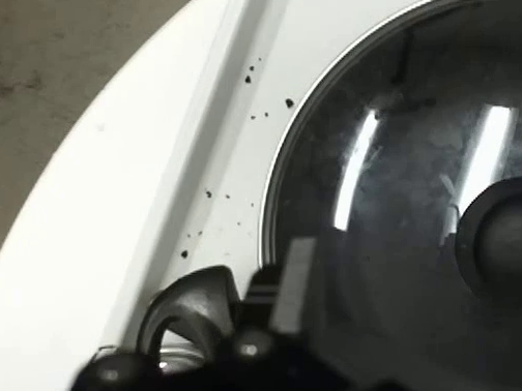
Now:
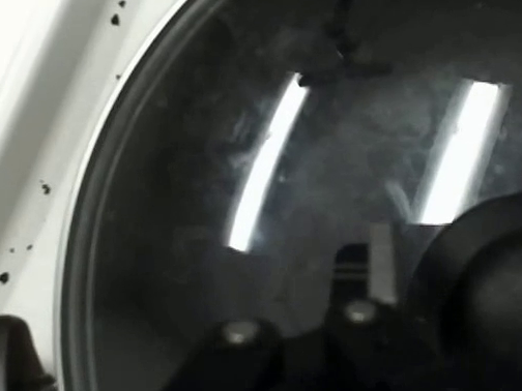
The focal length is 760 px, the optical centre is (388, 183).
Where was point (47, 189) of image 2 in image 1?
[209, 194]
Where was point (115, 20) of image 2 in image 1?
[247, 79]
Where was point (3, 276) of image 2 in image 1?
[184, 253]
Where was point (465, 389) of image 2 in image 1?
on the gripper
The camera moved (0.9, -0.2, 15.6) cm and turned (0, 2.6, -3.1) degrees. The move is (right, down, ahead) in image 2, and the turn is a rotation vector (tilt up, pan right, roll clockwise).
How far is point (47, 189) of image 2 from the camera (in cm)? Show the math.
In image 1: (209, 194)
Lens distortion: small
Corrected for the turn = (209, 194) rotated by (0, -2.6, 3.1) degrees = (172, 183)
Parallax in x = 172 - 47 = 125 px
Pixels from centre = 172 - 388 = -216 px
Depth = (focal length * move right - pixels from centre * move ahead) / parallax = (760 * 0.9 - (-216) * 15.6) / 125 = (684 - (-3369.6)) / 125 = 4053.6 / 125 = 32.4 cm
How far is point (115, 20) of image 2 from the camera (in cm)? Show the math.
In image 1: (247, 79)
Lens distortion: small
Corrected for the turn = (247, 79) rotated by (0, -2.6, 3.1) degrees = (217, 70)
Parallax in x = 217 - 115 = 102 px
Pixels from centre = 217 - 388 = -171 px
Depth = (focal length * move right - pixels from centre * move ahead) / parallax = (760 * 0.9 - (-171) * 15.6) / 102 = (684 - (-2667.6)) / 102 = 3351.6 / 102 = 32.9 cm
